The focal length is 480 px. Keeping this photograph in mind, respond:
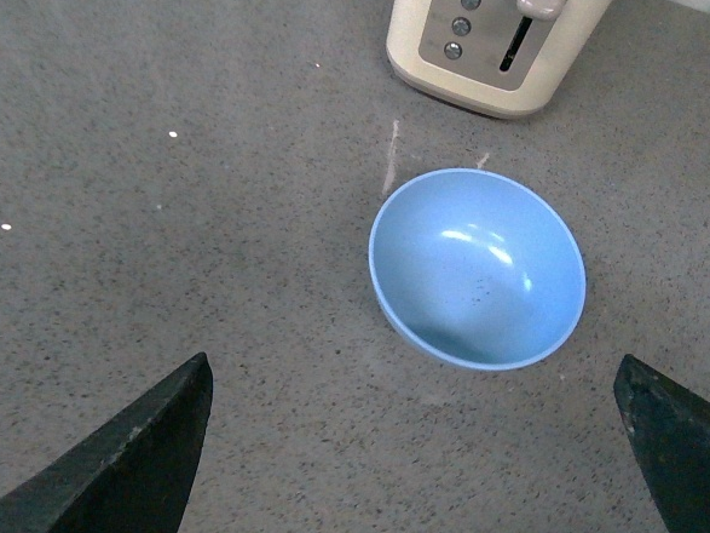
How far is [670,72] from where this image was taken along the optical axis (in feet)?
1.581

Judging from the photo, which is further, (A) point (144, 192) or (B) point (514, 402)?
(A) point (144, 192)

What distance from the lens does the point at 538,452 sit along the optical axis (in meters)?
0.289

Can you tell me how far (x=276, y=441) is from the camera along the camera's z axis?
0.908 ft

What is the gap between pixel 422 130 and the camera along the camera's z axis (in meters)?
0.403

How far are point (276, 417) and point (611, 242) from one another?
11.07 inches

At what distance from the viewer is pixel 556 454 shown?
0.950ft

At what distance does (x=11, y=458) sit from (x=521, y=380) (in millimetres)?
296

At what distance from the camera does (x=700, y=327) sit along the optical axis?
0.340m

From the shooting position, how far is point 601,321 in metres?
0.336

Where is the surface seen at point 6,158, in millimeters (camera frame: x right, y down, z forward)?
(-248, -77, 346)

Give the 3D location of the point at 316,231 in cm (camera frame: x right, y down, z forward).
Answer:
(-2.7, -2.5, 34.6)

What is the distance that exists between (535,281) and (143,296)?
0.257 metres

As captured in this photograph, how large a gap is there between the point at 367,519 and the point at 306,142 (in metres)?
0.270

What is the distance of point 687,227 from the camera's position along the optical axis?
1.263ft

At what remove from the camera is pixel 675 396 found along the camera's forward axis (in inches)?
3.28

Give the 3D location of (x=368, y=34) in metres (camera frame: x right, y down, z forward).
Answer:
(0.013, -0.217, 0.452)

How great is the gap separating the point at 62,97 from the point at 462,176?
0.313 meters

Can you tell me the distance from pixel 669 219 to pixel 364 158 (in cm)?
25.4

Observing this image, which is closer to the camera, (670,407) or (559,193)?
(670,407)

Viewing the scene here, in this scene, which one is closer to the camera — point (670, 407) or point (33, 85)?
point (670, 407)

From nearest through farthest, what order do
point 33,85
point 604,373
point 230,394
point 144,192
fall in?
point 230,394 < point 604,373 < point 144,192 < point 33,85

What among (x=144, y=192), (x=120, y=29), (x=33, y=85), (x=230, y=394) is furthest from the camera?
(x=120, y=29)
